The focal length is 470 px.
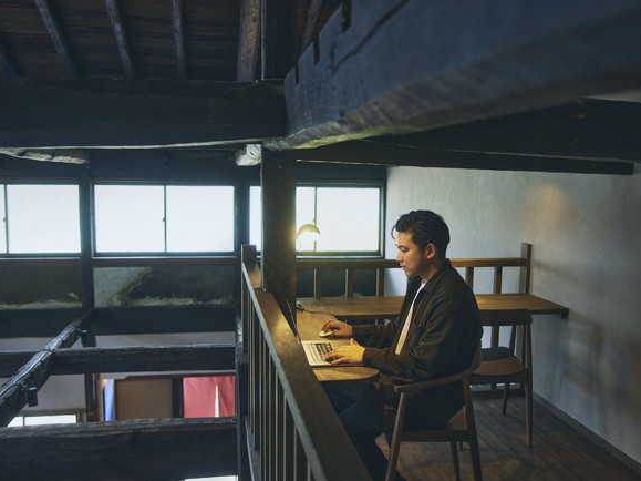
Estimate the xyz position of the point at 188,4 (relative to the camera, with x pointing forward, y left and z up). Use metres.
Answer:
(4.81, 1.34, 2.39)

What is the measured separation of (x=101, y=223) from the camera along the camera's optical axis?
8136 millimetres

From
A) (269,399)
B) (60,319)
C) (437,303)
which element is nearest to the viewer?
(269,399)

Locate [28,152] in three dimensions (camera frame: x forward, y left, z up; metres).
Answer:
(4.90, 3.02, 0.91)

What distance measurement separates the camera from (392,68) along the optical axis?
0.67 metres

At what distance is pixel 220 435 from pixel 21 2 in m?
4.60

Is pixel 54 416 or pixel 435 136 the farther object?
pixel 54 416

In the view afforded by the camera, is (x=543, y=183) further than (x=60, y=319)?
No

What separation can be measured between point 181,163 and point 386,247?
397cm

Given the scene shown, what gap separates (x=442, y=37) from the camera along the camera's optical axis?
1.80 feet

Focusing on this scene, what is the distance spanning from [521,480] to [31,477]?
3.38m

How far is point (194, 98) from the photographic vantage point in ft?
6.31

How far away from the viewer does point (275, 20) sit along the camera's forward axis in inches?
112

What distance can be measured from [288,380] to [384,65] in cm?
94

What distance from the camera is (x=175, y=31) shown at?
16.3ft

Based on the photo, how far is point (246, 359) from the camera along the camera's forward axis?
133 inches

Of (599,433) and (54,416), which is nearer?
(599,433)

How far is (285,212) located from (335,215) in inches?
235

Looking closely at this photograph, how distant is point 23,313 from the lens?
787 centimetres

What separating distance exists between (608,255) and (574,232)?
396mm

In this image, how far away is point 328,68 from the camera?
1051 mm

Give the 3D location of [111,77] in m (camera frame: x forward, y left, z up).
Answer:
(5.57, 2.46, 1.92)

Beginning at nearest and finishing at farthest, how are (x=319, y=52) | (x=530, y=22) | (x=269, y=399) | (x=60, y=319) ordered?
(x=530, y=22)
(x=319, y=52)
(x=269, y=399)
(x=60, y=319)
